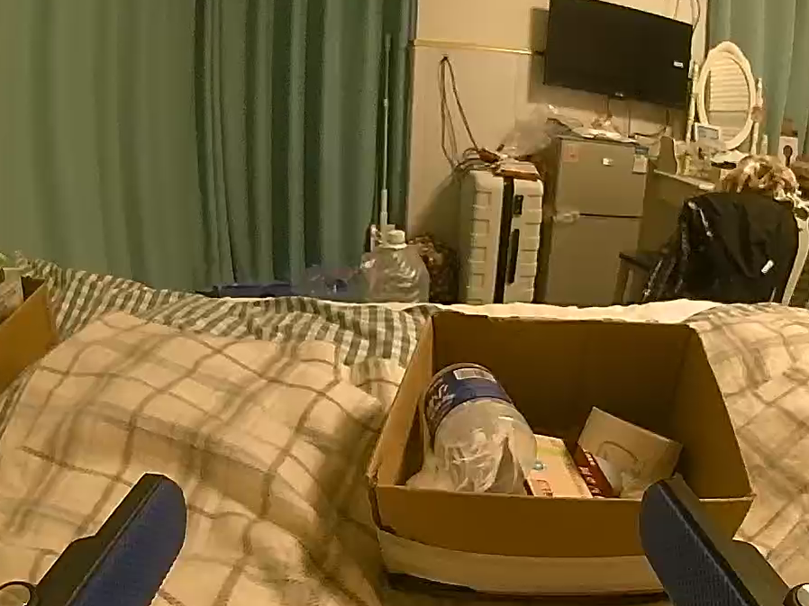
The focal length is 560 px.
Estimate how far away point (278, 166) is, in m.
2.347
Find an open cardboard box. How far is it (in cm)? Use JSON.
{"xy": [568, 520], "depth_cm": 27.1}
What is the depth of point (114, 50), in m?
1.292
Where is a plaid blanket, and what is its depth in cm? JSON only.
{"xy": [217, 428], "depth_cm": 35.5}
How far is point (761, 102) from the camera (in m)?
2.203
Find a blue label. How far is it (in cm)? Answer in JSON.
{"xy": [466, 391], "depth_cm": 36.9}
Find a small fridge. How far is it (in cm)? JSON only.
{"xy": [595, 215], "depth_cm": 209.4}
